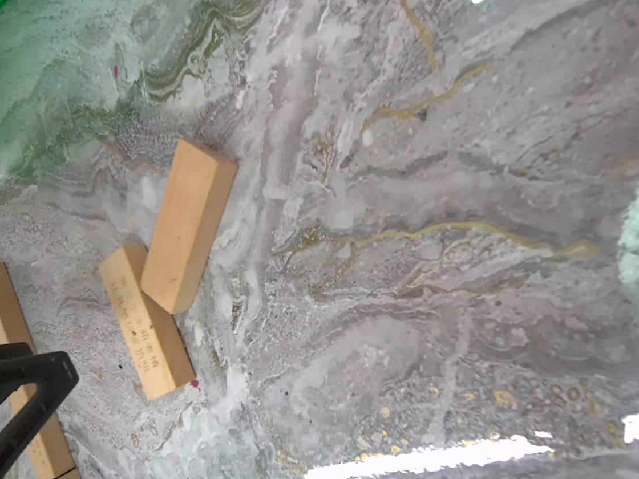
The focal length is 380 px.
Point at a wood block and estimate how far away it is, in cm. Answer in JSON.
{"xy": [146, 324], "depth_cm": 19.9}
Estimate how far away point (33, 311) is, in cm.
27.4
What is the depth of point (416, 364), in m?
0.151
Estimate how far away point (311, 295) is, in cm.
16.8
